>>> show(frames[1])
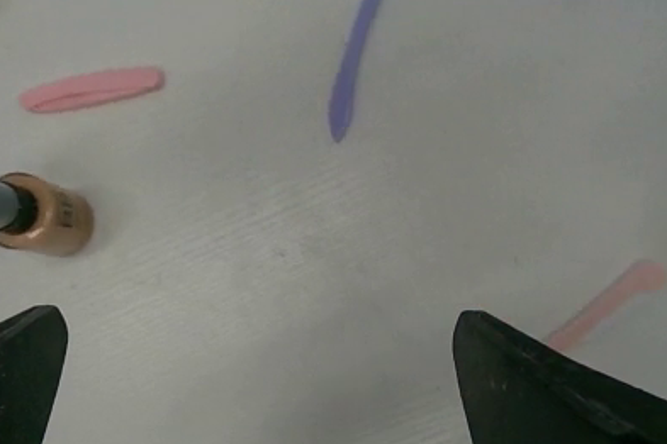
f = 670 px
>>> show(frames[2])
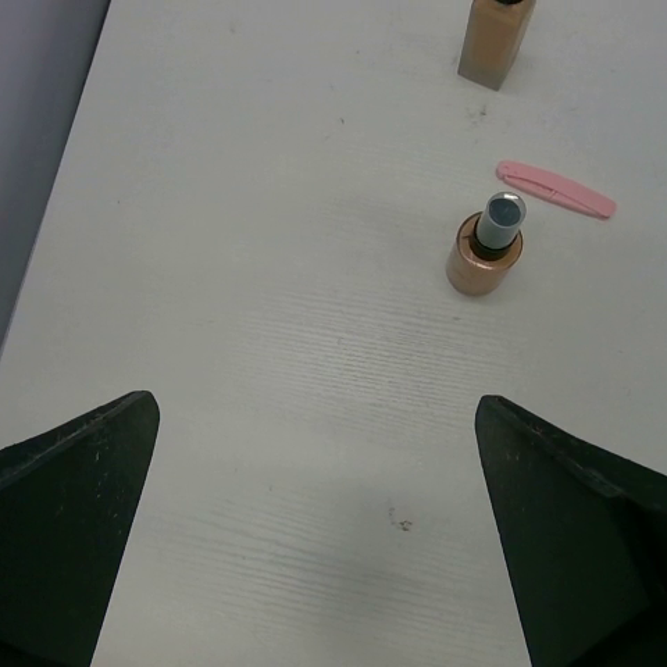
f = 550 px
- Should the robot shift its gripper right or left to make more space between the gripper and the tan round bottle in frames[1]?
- Right.
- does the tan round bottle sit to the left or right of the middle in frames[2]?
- Right.
